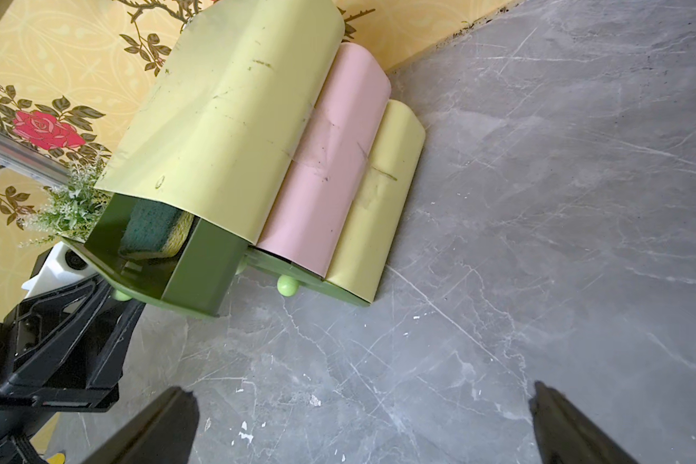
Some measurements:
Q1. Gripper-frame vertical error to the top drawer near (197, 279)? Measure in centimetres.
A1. 5.0 down

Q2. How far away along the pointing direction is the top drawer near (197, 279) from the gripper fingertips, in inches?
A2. 4.5

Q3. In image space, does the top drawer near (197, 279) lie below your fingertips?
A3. no

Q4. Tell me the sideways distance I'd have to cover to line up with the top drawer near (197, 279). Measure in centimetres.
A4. 9.7 to the left

